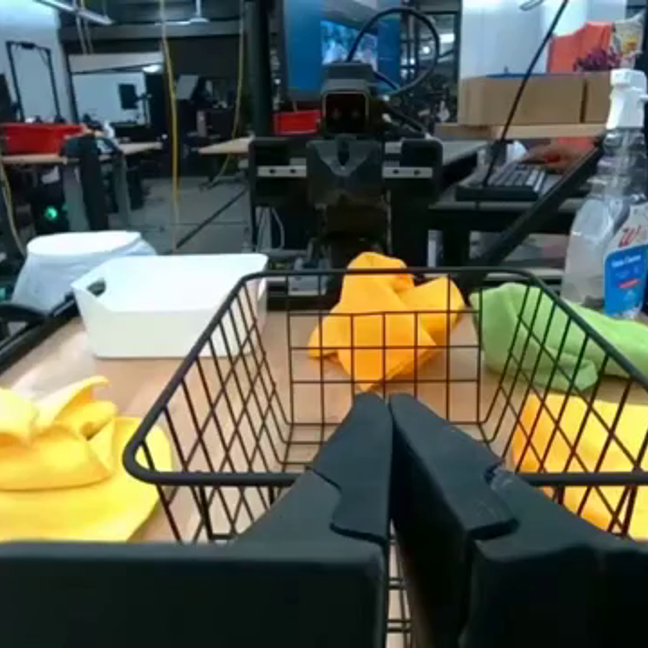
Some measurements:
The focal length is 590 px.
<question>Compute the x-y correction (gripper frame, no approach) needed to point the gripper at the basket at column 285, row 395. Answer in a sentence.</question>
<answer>Move 55 mm left and 185 mm down.</answer>
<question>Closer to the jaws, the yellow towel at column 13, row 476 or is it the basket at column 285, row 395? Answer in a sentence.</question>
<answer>My pick is the yellow towel.</answer>
